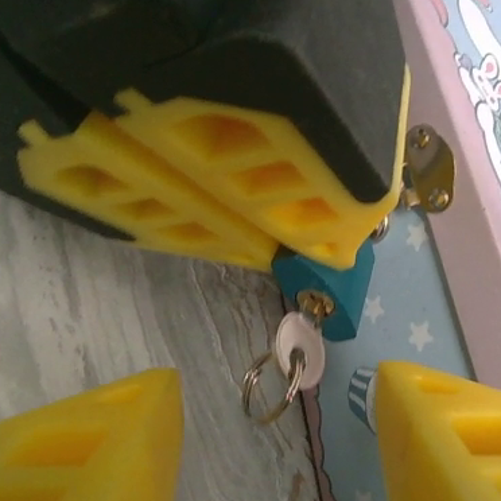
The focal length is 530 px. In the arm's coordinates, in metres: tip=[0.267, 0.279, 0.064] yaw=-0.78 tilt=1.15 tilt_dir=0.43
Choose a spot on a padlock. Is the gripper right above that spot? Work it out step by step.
Padlock: at (327, 287)
Spot straight below the gripper: (153, 429)
Error right in the image ≈ 0.011 m
Error up in the image ≈ 0.021 m
Image right, in the arm's axes = (cos(yaw), sin(yaw)) = (cos(-0.78), sin(-0.78)) = (0.711, -0.703)
Image up, in the arm's axes = (-sin(yaw), cos(yaw)) = (0.703, 0.711)
Move = error right · image right + error up · image up = 0.011 · (0.711, -0.703) + 0.021 · (0.703, 0.711) = (0.023, 0.007) m
New position = tip + move = (0.267, 0.279) + (0.023, 0.007) = (0.290, 0.286) m
Distance to move = √(0.023² + 0.007²) = 0.024 m
Lined up (within 0.02 m)? 0.024 ≥ 0.02, so no
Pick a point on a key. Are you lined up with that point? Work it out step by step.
Key: at (295, 341)
Spot straight below the gripper: (153, 429)
Error right in the image ≈ 0.021 m
Error up in the image ≈ 0.018 m
Image right, in the arm's axes = (cos(yaw), sin(yaw)) = (cos(-0.78), sin(-0.78)) = (0.711, -0.703)
Image up, in the arm's axes = (-sin(yaw), cos(yaw)) = (0.703, 0.711)
Move = error right · image right + error up · image up = 0.021 · (0.711, -0.703) + 0.018 · (0.703, 0.711) = (0.028, -0.002) m
New position = tip + move = (0.267, 0.279) + (0.028, -0.002) = (0.295, 0.277) m
Distance to move = √(0.028² + (-0.002)²) = 0.028 m
Lined up (within 0.02 m)? 0.028 ≥ 0.02, so no
